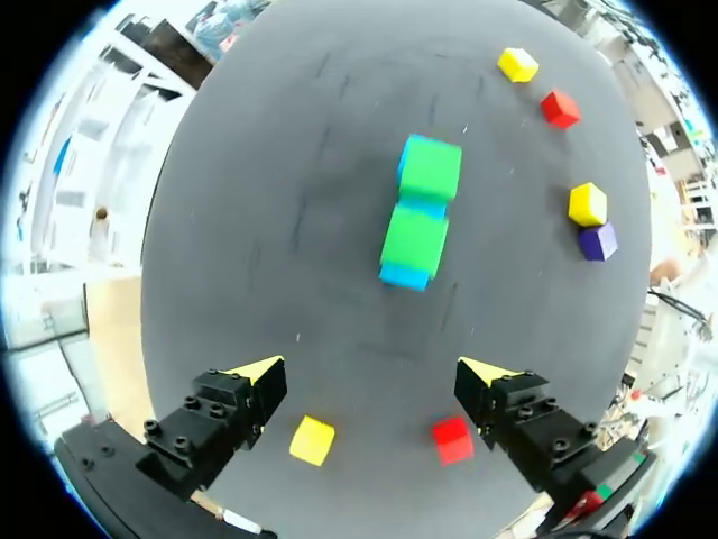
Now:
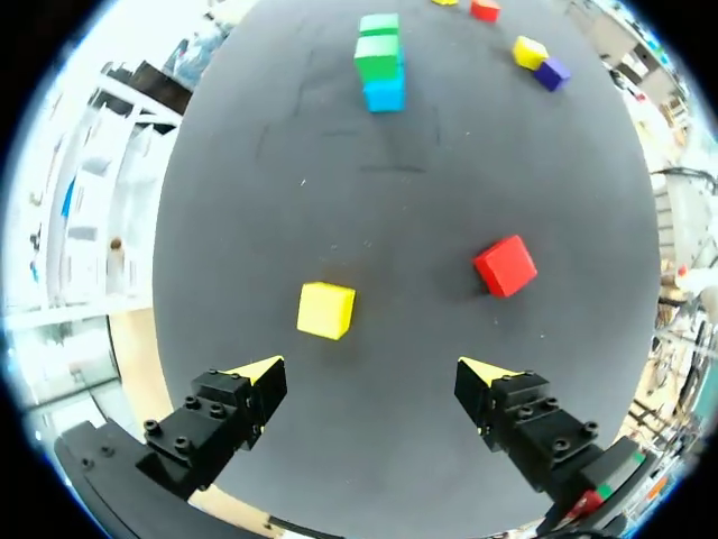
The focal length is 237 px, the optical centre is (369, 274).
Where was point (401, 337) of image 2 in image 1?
[364, 458]
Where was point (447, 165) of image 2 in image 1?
[440, 358]
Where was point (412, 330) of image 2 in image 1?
[373, 457]
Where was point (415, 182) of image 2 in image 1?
[405, 369]
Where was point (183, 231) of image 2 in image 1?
[173, 315]
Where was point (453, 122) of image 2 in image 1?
[467, 310]
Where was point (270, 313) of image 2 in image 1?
hidden
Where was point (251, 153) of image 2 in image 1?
[243, 272]
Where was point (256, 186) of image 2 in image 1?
[249, 317]
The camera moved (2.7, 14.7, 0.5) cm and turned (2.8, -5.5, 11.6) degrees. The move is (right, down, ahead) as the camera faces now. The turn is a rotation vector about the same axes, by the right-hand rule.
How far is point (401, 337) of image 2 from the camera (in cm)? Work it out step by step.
Match in image 1: (364, 458)
Lens distortion: too large to triangulate
Depth by eye ≈ 17.4 cm
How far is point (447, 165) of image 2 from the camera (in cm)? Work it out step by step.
Match in image 1: (440, 358)
Lens distortion: too large to triangulate
Depth by eye ≈ 16.4 cm
